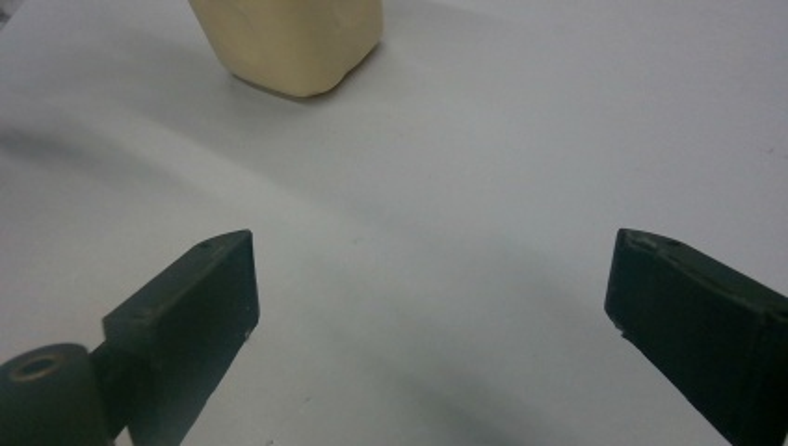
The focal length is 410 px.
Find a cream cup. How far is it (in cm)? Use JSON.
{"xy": [288, 41], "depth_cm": 19.2}
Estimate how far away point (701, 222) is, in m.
0.163
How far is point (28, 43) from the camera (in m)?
0.295
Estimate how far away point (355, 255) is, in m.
0.169
